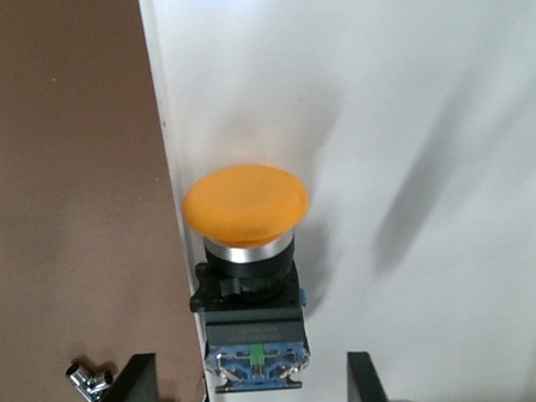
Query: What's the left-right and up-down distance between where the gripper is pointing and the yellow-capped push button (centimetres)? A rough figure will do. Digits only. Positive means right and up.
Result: (-1, 5)
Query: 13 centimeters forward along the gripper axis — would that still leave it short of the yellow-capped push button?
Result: No.
